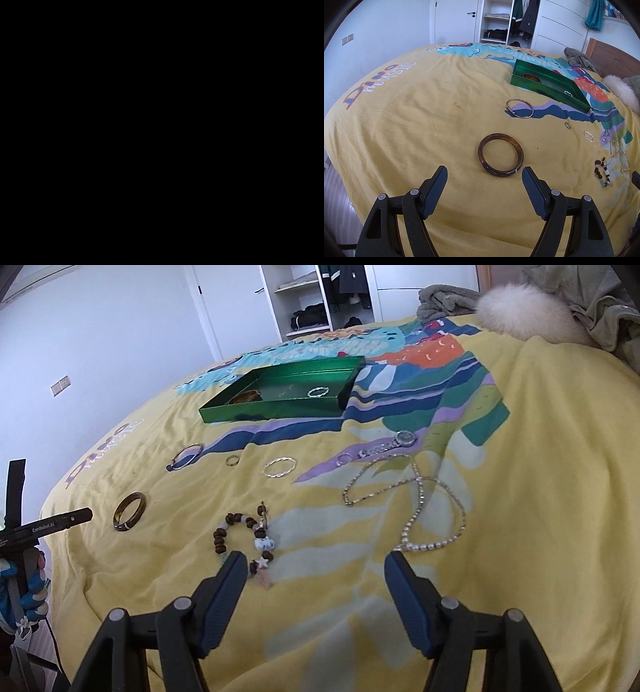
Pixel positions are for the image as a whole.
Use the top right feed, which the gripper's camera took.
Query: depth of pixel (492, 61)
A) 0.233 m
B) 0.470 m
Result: B
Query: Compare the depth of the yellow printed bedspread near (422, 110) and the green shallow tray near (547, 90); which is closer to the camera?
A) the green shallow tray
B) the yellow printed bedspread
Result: B
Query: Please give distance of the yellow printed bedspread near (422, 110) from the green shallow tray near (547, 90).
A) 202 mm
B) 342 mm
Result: B
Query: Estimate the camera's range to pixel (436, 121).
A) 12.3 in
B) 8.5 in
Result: B
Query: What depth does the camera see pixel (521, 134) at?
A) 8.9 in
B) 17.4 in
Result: A
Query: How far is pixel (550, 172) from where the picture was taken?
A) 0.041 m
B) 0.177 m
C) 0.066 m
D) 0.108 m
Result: B
